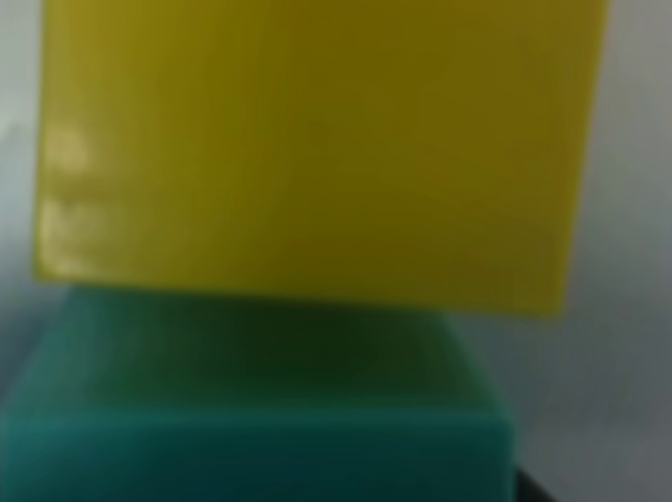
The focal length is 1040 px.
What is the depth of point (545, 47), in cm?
8.7
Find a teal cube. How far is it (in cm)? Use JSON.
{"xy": [225, 468], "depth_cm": 8.6}
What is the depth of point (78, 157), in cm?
9.0
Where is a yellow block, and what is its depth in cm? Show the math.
Pixel: (325, 19)
Edges: (46, 41), (597, 61)
Apparent span = sqrt((597 - 46)^2 + (61 - 41)^2) = 551 px
Actual span: about 4.6 cm
Depth = focal length * actual span / apparent span = 1040 * 4.6 / 551 = 8.7 cm
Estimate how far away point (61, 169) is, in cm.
9.0
